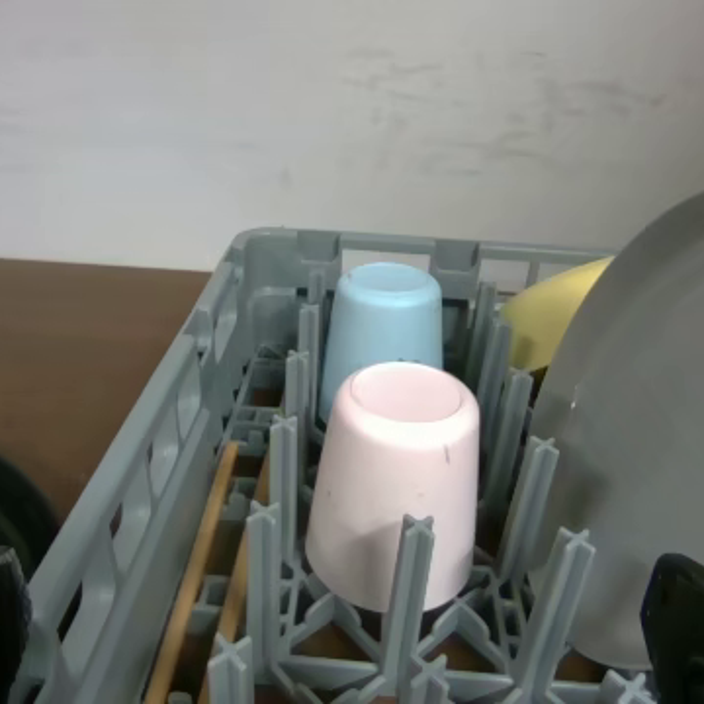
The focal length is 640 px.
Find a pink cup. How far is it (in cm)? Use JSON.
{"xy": [399, 458], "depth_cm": 23.0}
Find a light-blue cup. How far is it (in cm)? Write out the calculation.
Position in the image: (386, 304)
Edge pixels: (327, 342), (440, 342)
Size in the image = 440 - 327 = 113 px
Actual size ≈ 6.2 cm
Depth = focal length * actual size / size in the image = 640 * 6.2 / 113 = 35.1 cm
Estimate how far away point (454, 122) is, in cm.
54.9
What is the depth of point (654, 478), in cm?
26.3
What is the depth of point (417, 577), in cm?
22.1
